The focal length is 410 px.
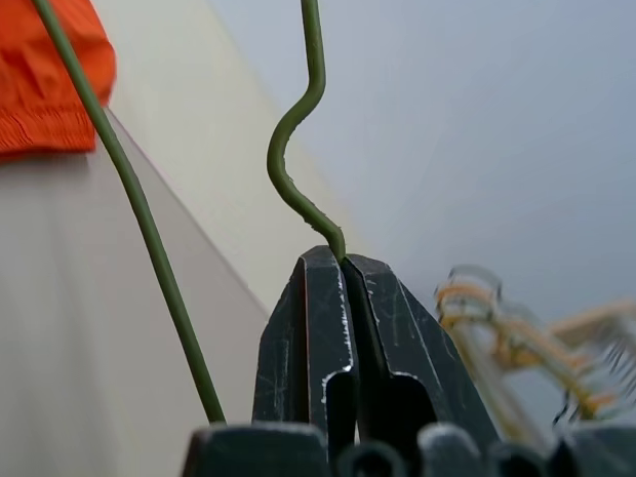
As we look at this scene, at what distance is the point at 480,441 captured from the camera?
58 mm

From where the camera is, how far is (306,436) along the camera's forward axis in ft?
0.167

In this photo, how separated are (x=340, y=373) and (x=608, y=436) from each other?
3.5cm

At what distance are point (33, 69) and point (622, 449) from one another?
29.0 centimetres

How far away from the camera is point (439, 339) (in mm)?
67

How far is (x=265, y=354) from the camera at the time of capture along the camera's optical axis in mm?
65

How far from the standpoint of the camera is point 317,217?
91 millimetres

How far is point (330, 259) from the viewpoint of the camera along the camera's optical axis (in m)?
0.082

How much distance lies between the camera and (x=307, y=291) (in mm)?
71

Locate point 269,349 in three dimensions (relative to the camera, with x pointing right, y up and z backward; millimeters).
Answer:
(-8, -18, -65)

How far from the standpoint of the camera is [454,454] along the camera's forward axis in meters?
0.053

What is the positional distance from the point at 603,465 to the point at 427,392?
0.072 ft

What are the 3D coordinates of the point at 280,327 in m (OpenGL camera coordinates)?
(-0.006, -0.015, -0.068)

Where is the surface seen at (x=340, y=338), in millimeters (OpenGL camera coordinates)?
(3, -15, -63)

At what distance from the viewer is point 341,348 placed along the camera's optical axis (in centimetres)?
6.2
